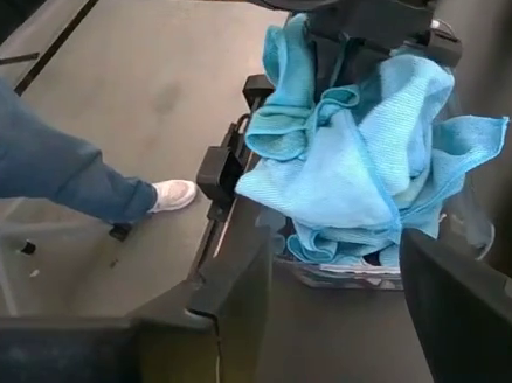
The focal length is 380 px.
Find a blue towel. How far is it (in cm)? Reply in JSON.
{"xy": [360, 171], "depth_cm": 27.3}
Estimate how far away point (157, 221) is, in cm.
138.0
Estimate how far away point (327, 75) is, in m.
0.312
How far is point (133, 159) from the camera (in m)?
1.526
